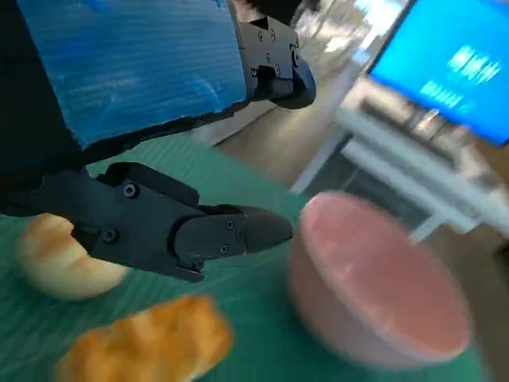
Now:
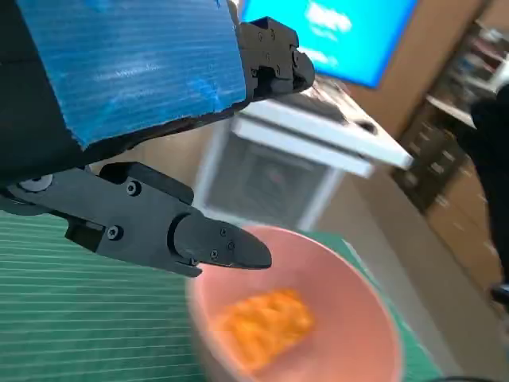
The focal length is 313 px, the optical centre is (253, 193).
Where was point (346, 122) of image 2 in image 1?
[459, 170]
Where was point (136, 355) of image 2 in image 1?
[238, 261]
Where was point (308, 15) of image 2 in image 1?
[449, 60]
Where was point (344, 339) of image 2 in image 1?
[414, 321]
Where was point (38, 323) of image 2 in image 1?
hidden
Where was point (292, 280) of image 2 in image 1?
[375, 262]
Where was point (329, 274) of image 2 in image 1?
[413, 265]
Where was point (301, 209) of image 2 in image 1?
hidden
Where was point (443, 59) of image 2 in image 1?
out of view
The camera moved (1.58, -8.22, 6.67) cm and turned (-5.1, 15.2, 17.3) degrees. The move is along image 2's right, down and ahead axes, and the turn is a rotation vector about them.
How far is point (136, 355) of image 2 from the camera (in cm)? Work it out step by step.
Same point in image 1: (238, 261)
Lens distortion: small
With the camera's turn undone = (238, 261) rotated by (5.1, -15.2, -17.3) degrees = (172, 249)
Parallax in y = 249 - 355 = -106 px
Pixels from centre = 249 - 193 = 56 px
Depth = (focal length · move down - pixels from centre · move ahead) / parallax = (313 · (-8.22) - 56 · 6.67) / (-106) = (-2572.86 - 373.52) / (-106) = -2946.38 / (-106) = 27.8 cm
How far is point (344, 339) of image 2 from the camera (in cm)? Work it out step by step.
Same point in image 1: (414, 321)
Lens distortion: small
With the camera's turn undone = (414, 321) rotated by (5.1, -15.2, -17.3) degrees = (340, 244)
Parallax in y = 244 - 339 = -95 px
Pixels from centre = 244 - 193 = 51 px
Depth = (focal length · move down - pixels from centre · move ahead) / parallax = (313 · (-8.22) - 51 · 6.67) / (-95) = (-2572.86 - 340.17) / (-95) = -2913.03 / (-95) = 30.7 cm
